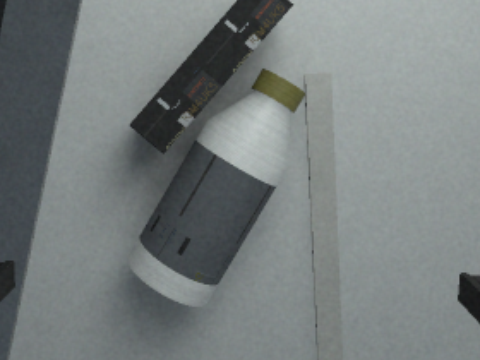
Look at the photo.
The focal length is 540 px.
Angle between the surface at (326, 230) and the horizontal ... 0 degrees
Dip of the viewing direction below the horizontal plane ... 78 degrees
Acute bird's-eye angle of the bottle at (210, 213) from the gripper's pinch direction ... 61 degrees
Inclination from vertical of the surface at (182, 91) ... 90 degrees
